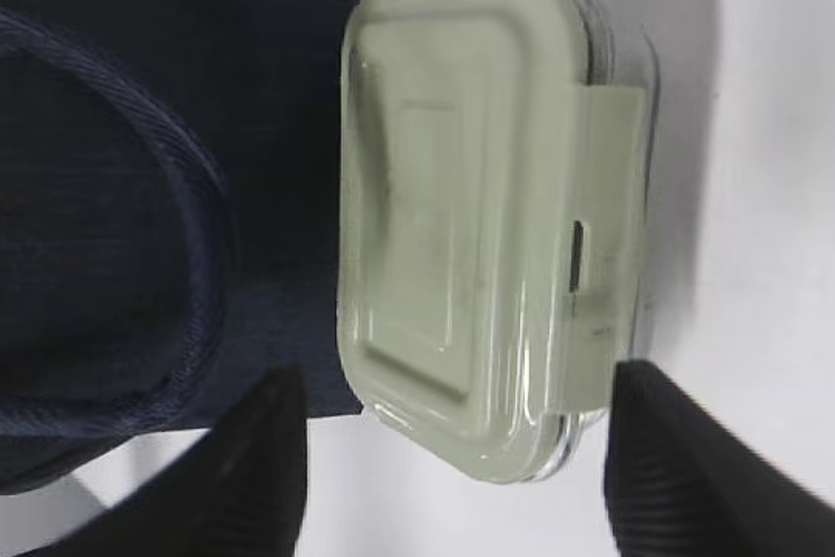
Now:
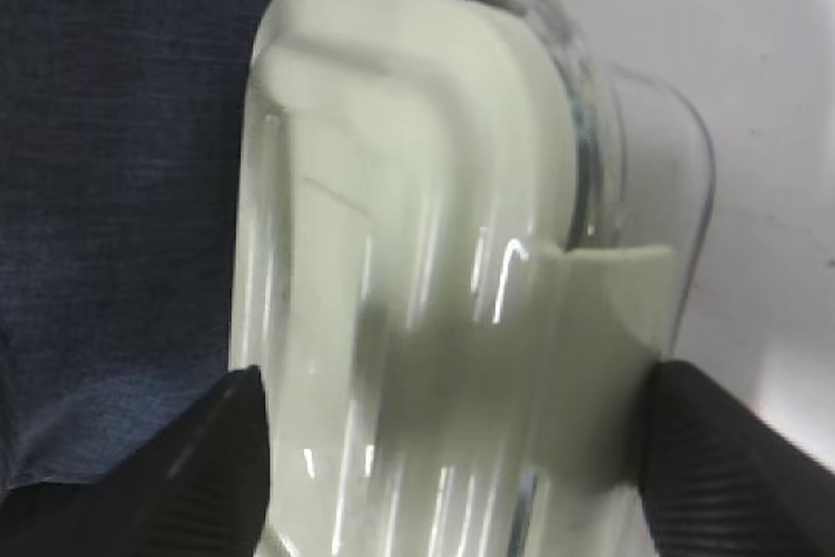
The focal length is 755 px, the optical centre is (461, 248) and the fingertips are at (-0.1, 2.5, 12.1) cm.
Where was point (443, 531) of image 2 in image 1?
[529, 267]
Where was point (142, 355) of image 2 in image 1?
[268, 270]
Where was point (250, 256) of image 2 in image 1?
[355, 172]
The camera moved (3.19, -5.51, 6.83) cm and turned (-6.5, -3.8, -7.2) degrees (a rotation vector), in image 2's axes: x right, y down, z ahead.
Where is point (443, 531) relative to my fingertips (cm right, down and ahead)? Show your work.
Match in image 1: (529, 267)
Lens distortion: small
With the camera's turn undone = (529, 267) rotated by (6.5, 3.8, 7.2) degrees = (583, 193)
Disparity in y = 193 - 531 = -338 px
Pixels from centre = 193 - 248 = -55 px
Depth = (focal length * move down - pixels from centre * move ahead) / disparity = (755 * (-5.51) - (-55) * 6.83) / (-338) = (-4160.05 - (-375.65)) / (-338) = -3784.4 / (-338) = 11.2 cm
Right of the camera = (x - centre x) * depth / focal length = (443 - 461) * 11.2 / 755 = -0.3 cm
Down from the camera = (y - centre y) * depth / focal length = (531 - 248) * 11.2 / 755 = 4.2 cm
From the fingertips = (right, down, depth) - fingertips = (-0.3, 4.2, 11.2) - (-0.1, 2.5, 12.1) = (-0.2, 1.7, -0.9) cm
Is that point where the fingertips would close? maybe
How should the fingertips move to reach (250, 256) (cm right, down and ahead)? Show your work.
Match in image 1: (355, 172)
Lens distortion: small
With the camera's turn undone = (355, 172) rotated by (6.5, 3.8, 7.2) degrees = (420, 75)
Disparity in y = 75 - 256 = -181 px
Pixels from centre = 75 - 248 = -173 px
Depth = (focal length * move down - pixels from centre * move ahead) / disparity = (755 * (-5.51) - (-173) * 6.83) / (-181) = (-4160.05 - (-1181.59)) / (-181) = -2978.46 / (-181) = 16.5 cm
Right of the camera = (x - centre x) * depth / focal length = (250 - 461) * 16.5 / 755 = -4.6 cm
Down from the camera = (y - centre y) * depth / focal length = (256 - 248) * 16.5 / 755 = 0.2 cm
From the fingertips = (right, down, depth) - fingertips = (-4.6, 0.2, 16.5) - (-0.1, 2.5, 12.1) = (-4.5, -2.3, 4.4) cm
Is that point where the fingertips would close? no
